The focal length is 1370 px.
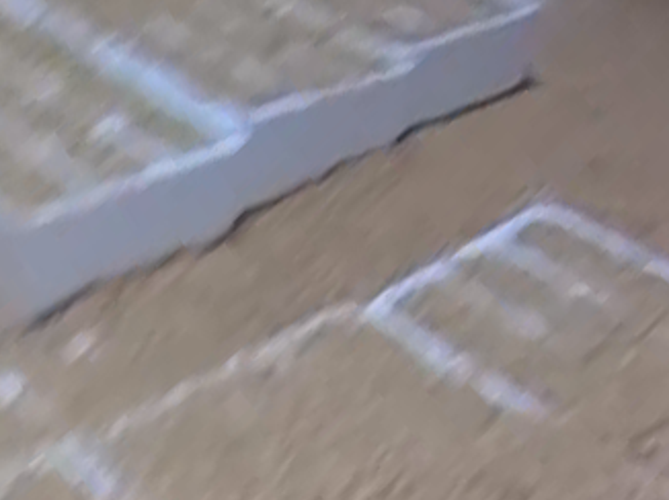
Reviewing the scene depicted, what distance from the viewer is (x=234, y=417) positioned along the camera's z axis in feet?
2.034

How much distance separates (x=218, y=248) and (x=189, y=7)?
250 mm

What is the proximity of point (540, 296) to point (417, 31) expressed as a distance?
14.97 inches

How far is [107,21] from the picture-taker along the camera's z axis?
102.4cm

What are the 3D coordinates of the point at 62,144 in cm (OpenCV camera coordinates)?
(-15.8, -6.2, 79.2)

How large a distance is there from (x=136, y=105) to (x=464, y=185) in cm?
26.7

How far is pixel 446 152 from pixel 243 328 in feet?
0.899

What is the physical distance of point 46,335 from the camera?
30.02 inches

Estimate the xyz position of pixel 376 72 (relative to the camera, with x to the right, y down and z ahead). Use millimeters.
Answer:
(30, -131, 1024)

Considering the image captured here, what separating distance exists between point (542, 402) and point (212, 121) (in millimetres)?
318

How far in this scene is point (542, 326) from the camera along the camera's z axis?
29.37 inches

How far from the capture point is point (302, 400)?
2.101 feet

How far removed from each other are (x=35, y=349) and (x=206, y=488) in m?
0.219

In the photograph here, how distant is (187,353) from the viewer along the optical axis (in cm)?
79.8

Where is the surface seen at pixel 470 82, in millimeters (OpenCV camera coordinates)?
(106, -130, 1088)

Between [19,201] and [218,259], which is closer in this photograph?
[19,201]

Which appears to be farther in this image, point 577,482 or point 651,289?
point 651,289

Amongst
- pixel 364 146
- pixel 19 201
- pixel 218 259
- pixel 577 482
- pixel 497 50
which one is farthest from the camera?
pixel 497 50

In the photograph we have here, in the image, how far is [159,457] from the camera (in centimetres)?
58.4

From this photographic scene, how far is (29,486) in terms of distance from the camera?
1.819 feet

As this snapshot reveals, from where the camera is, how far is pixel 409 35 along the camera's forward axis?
107.5cm

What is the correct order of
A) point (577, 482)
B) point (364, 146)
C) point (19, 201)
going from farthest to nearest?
point (364, 146)
point (19, 201)
point (577, 482)

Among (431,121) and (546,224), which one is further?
(431,121)
